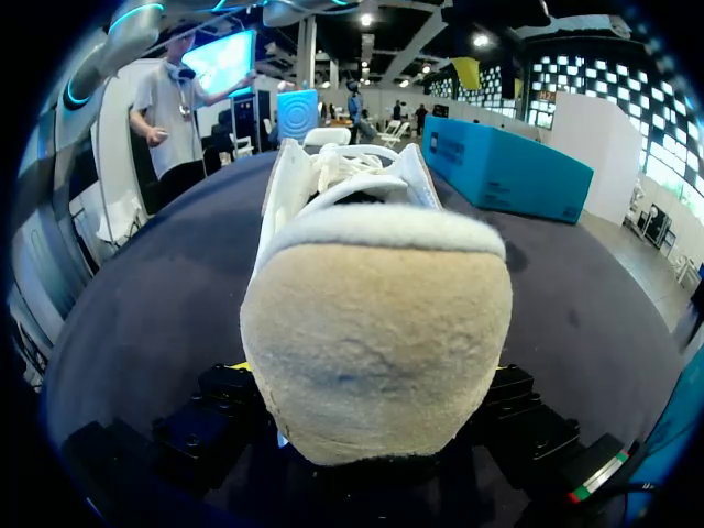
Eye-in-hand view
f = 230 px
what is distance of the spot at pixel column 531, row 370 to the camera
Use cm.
12.4 centimeters
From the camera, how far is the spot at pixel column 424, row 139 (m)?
0.567 meters
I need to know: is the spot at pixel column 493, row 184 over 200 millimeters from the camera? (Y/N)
Y
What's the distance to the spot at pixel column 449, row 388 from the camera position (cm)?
4.8 centimeters
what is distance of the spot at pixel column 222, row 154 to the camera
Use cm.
280.6 centimeters
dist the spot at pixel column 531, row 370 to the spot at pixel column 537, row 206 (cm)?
34.6 centimeters
